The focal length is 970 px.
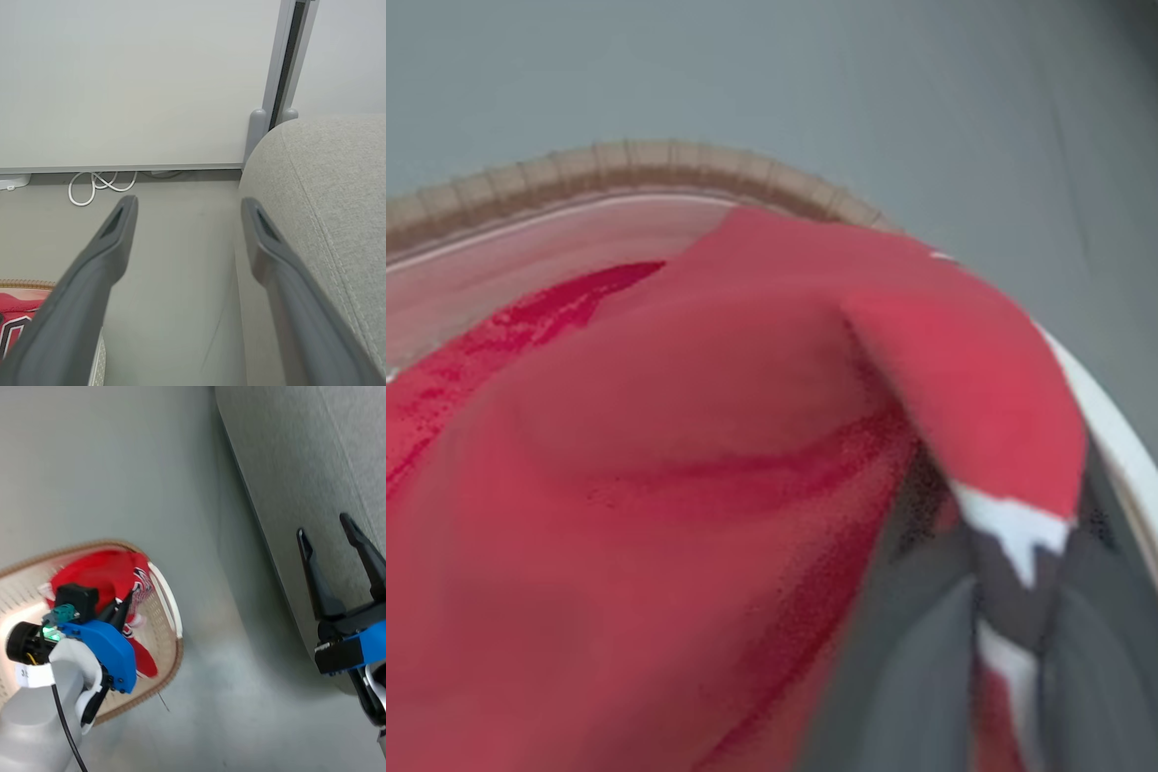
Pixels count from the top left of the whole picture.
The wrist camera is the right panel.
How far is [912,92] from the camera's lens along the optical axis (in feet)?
1.446

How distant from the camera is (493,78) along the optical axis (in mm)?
423

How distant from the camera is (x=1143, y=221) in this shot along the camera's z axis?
1.410 feet

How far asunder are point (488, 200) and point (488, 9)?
0.249m

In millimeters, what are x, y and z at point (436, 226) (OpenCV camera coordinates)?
(-67, -34, 221)

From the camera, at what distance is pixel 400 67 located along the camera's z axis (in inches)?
16.52

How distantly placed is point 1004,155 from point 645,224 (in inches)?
9.76

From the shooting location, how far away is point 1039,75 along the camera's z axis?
0.450 metres

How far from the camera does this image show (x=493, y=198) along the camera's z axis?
22.0 cm

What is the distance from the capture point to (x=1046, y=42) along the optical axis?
458mm

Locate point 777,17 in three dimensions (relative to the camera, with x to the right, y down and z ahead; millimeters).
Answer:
(3, -169, 446)

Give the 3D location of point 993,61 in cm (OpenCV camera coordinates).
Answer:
(10.5, -15.7, 45.1)

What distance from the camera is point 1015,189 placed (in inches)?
16.87

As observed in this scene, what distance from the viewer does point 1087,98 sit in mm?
450
